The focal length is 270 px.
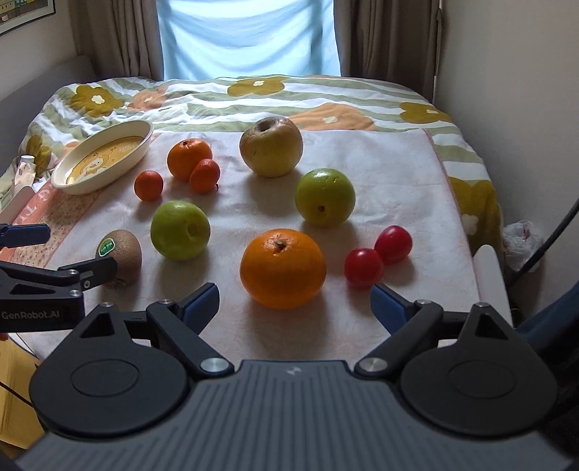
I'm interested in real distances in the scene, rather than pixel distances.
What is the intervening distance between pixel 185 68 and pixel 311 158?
1630 mm

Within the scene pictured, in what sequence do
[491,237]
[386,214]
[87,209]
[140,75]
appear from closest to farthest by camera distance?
[386,214]
[87,209]
[491,237]
[140,75]

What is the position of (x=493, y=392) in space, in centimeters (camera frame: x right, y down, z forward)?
(4.4, 3.7, 3.8)

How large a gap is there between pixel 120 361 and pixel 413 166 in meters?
0.35

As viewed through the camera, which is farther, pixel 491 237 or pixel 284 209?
pixel 491 237

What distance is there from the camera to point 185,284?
8.35 inches

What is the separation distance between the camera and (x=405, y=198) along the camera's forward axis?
0.903 feet

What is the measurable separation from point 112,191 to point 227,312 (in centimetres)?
25.8

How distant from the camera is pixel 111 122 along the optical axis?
38.44 inches

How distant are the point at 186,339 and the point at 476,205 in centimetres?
63.1

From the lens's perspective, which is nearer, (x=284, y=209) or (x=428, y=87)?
(x=284, y=209)

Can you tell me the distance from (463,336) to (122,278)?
236mm

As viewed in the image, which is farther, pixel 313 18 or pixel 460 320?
pixel 313 18

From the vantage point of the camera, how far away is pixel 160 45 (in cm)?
130.9

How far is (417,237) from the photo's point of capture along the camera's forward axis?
23.4cm

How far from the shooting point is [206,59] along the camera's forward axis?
1.43 meters

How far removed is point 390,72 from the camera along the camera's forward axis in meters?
1.25

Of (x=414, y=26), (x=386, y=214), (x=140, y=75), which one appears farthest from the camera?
(x=140, y=75)

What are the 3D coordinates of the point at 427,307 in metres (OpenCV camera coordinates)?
(0.050, 0.031, 0.087)

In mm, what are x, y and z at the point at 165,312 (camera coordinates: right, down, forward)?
(-44, 31, 83)

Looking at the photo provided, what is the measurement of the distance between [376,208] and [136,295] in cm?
24.6

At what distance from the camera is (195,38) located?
132.8cm

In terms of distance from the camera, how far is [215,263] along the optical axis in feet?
0.75
